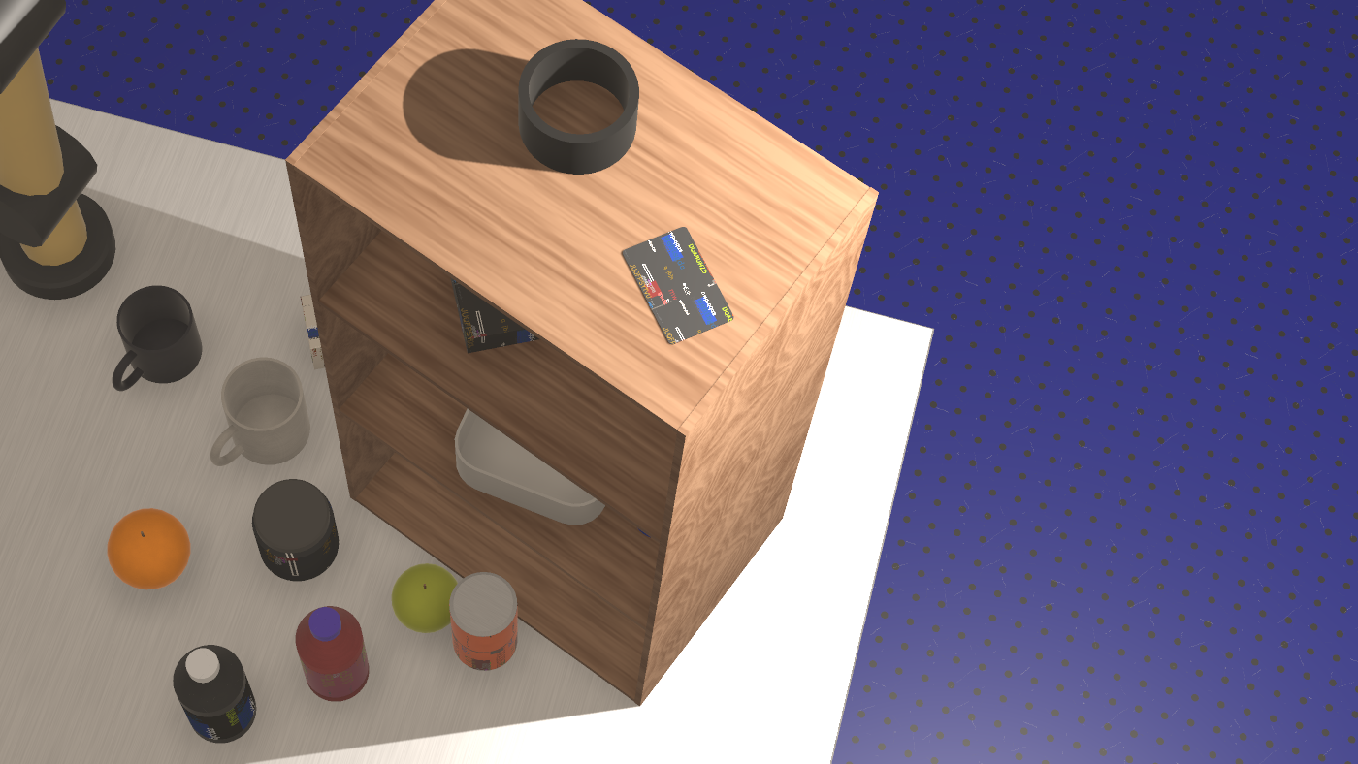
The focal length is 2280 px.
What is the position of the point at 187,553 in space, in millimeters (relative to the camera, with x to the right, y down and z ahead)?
(-496, 173, 2304)

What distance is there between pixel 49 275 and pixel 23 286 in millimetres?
34

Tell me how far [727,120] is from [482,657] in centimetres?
73.0

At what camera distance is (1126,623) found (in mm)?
3140

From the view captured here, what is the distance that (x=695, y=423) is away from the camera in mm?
1668

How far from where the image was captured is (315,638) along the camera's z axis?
217.6 cm

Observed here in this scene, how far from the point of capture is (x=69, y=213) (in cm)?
237.2

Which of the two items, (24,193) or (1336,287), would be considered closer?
(24,193)

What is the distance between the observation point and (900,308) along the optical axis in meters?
3.315

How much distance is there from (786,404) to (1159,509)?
1.374m

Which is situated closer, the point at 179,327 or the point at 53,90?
the point at 179,327

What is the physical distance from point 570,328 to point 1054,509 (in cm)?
164.1

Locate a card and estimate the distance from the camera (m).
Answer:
(678,285), 1.713 m

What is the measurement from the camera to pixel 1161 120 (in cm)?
347.3

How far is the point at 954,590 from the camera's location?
10.314ft

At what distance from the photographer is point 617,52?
5.700ft

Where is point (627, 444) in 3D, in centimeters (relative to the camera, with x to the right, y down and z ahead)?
(-4.3, 5.2, 191.3)

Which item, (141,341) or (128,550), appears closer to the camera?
(128,550)
